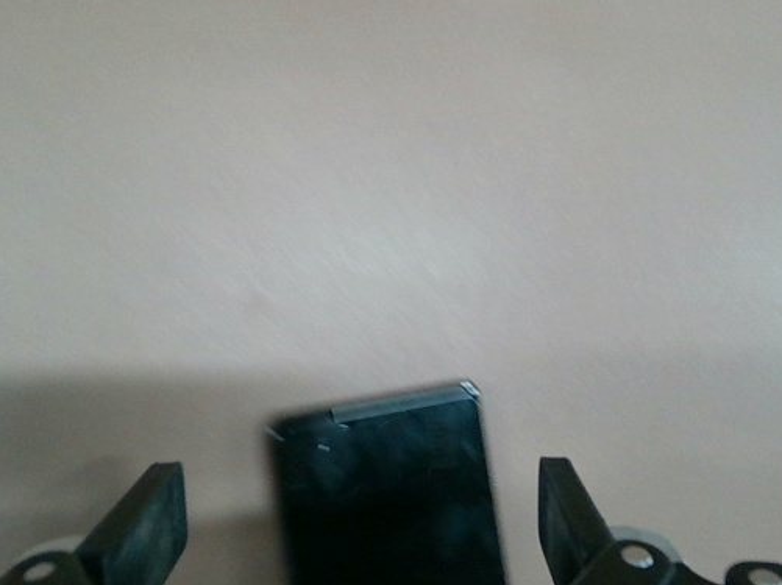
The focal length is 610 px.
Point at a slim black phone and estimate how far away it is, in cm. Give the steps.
Position in the image: (383, 478)
Edges: (282, 525), (493, 495)
Size in the image = √((493 - 282)² + (525 - 495)²) = 213 px
Physical size ≈ 7.3 cm
Depth = focal length · physical size / size in the image = 610 · 7.3 / 213 = 20.9 cm
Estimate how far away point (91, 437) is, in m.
0.183
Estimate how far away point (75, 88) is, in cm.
19.7
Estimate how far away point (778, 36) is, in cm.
28.8
